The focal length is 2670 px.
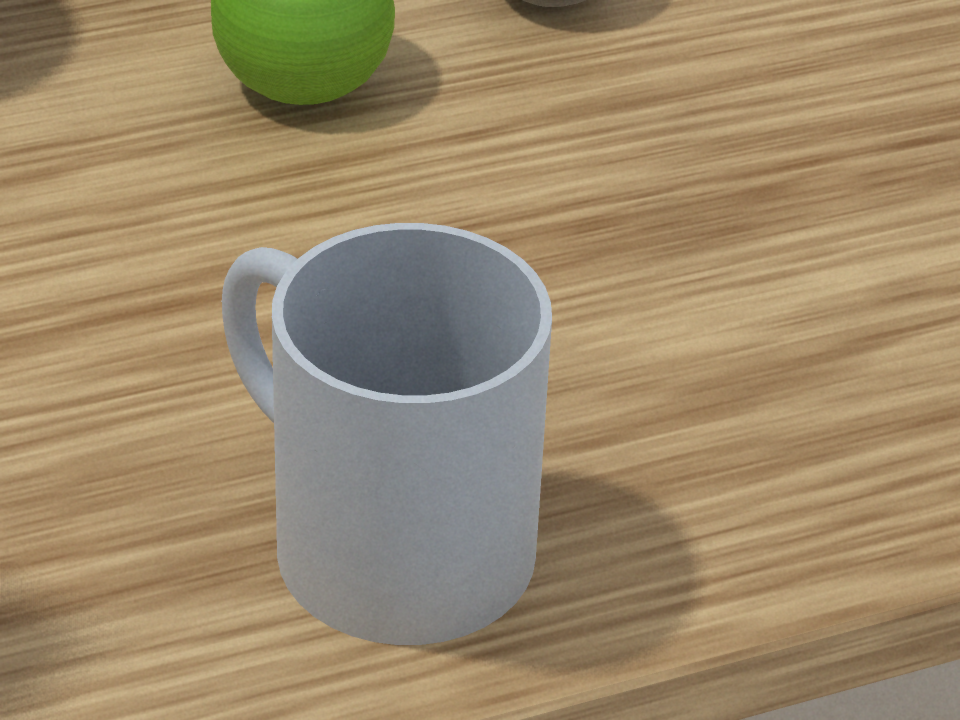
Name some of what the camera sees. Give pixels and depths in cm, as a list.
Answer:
- mug [393, 470]: 70.4 cm

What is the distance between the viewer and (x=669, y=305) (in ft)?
2.835

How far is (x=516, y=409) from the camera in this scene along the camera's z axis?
707 mm

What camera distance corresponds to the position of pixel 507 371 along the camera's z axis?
2.291 ft

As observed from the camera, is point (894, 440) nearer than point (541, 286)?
No

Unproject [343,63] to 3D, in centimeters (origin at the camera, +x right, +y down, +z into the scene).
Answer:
(-4.7, -10.1, 91.0)

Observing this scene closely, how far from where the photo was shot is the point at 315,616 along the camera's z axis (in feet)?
2.474

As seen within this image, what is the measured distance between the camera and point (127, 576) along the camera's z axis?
0.764 m

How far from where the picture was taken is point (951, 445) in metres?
0.818

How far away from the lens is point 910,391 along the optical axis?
32.92 inches

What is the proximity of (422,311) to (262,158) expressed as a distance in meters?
0.174

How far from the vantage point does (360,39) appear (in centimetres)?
90.9

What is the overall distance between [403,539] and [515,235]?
19.4cm

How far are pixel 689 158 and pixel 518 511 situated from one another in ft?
0.747

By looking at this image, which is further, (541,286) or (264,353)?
(264,353)

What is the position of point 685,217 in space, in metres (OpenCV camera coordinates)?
(0.069, -0.048, 0.899)

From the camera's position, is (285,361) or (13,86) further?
(13,86)
